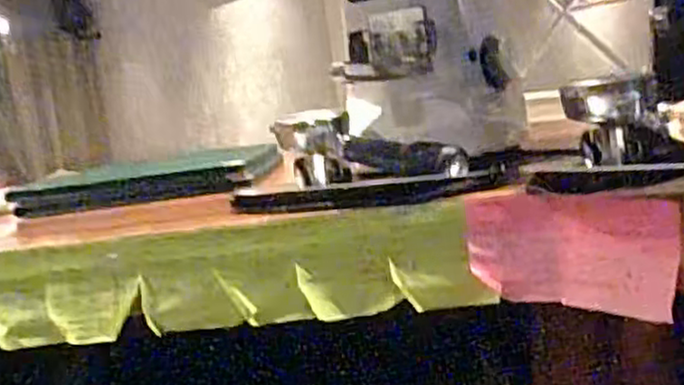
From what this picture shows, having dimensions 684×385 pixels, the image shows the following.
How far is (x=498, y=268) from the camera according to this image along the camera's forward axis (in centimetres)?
49.7

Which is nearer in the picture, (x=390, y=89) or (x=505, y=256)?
(x=505, y=256)

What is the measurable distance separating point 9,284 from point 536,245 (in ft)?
1.295

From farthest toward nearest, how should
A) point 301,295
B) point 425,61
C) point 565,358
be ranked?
point 425,61 → point 565,358 → point 301,295

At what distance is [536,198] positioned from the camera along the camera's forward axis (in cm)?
49.0

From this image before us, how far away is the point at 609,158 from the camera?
521 millimetres

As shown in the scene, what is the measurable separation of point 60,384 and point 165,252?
23.5 cm

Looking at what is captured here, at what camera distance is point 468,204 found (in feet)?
1.652

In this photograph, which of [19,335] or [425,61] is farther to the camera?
[425,61]

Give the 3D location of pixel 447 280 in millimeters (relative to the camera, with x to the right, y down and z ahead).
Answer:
(75, 62, 503)

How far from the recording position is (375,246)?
516 mm

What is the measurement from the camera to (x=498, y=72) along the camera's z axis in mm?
694

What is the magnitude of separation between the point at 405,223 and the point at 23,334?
0.303m

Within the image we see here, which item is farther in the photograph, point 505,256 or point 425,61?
point 425,61

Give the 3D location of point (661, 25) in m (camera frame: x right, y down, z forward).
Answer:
(0.263, -0.137, 0.587)

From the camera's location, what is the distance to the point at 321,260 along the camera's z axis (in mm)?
518

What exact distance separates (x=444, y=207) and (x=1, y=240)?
50.4cm

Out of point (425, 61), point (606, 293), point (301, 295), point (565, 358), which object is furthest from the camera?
point (425, 61)

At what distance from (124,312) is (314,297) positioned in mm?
145

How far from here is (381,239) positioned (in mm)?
515

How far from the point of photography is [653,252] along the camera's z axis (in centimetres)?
43.5

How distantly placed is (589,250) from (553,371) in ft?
0.648

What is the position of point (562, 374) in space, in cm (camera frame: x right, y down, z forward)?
(19.4, 16.0, 61.8)
